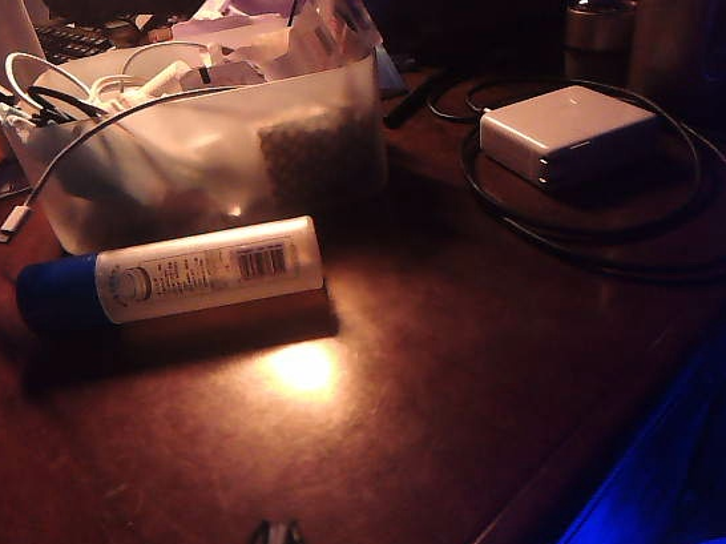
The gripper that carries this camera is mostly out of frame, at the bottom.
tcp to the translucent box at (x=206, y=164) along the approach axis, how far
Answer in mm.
280mm.
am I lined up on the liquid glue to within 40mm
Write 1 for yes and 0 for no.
0
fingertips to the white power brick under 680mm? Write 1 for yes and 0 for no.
1
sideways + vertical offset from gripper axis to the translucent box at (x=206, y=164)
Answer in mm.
Left by 71mm, then down by 38mm.
